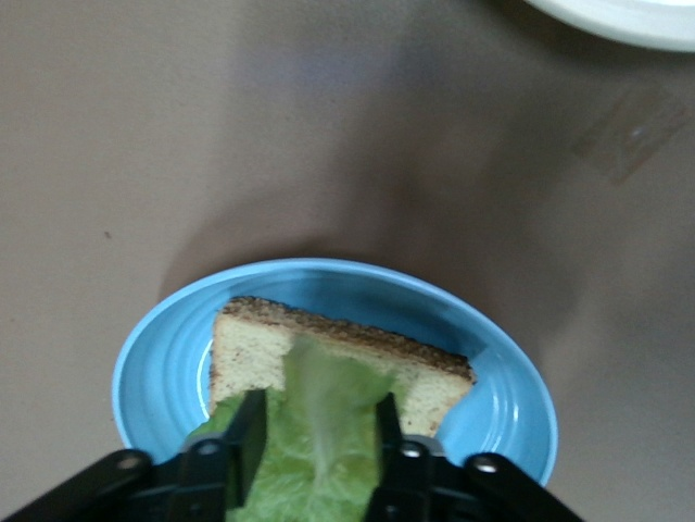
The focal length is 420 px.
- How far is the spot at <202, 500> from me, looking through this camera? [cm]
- The depth is 9.0 cm.
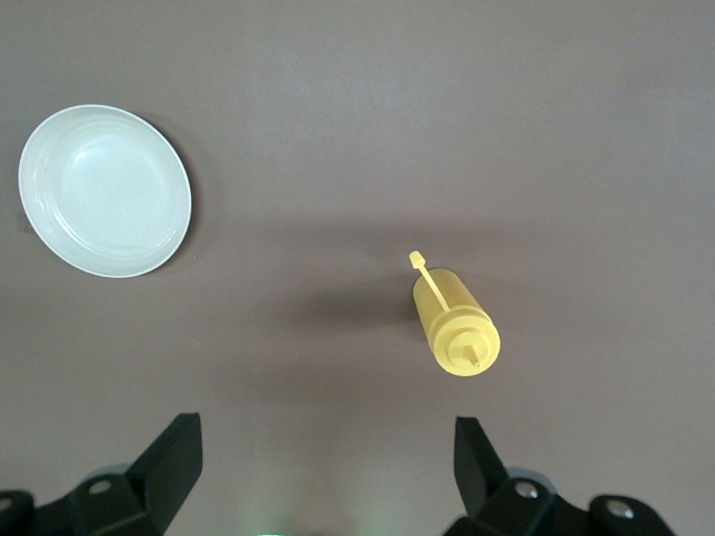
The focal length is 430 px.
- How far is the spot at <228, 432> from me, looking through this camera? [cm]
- The depth is 60.7 cm.
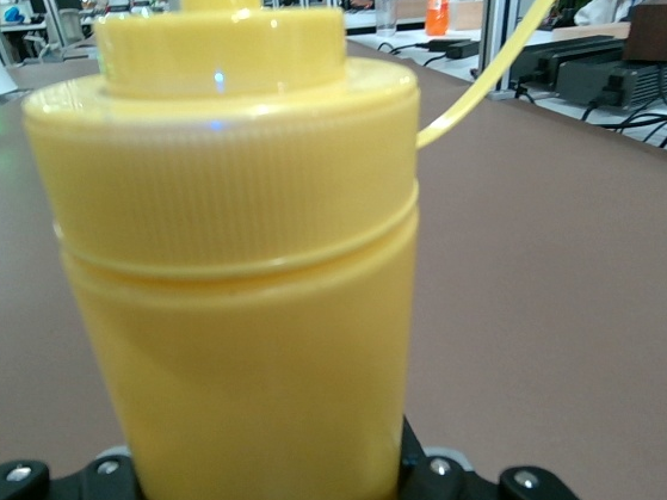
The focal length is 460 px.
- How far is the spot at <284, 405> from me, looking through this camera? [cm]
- The depth is 8.2 cm.
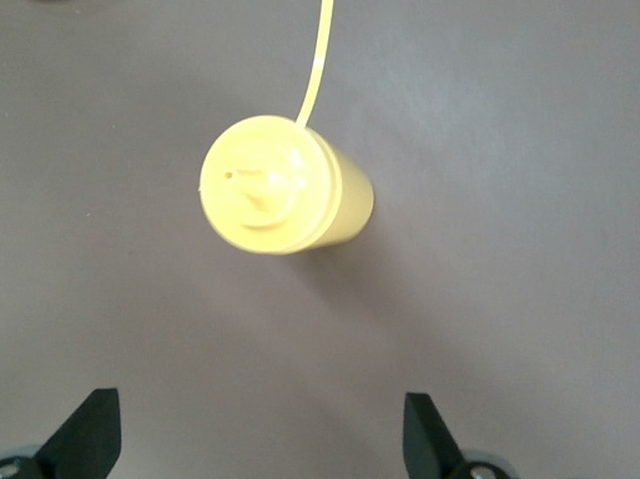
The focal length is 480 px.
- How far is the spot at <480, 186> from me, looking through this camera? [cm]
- The depth is 34.6 cm.
